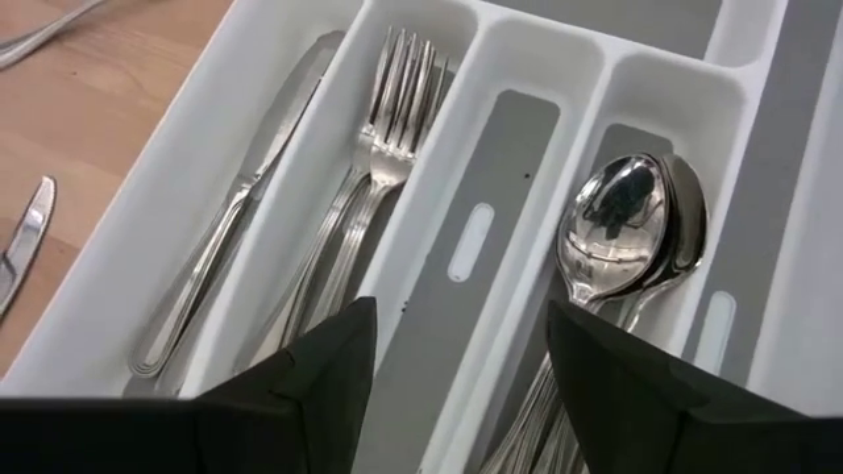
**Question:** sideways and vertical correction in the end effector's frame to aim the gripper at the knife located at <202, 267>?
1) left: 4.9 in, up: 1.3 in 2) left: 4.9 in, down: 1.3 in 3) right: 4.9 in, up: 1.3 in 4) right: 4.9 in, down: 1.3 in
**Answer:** 2

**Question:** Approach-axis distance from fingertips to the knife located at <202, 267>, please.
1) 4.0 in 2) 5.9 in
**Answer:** 1

